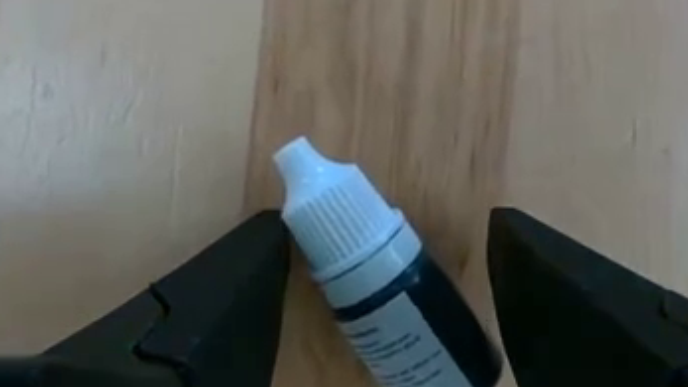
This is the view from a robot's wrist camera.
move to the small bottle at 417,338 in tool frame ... Right by 0.2 cm, then down by 0.3 cm, then back by 2.2 cm
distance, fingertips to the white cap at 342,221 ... 2.1 cm
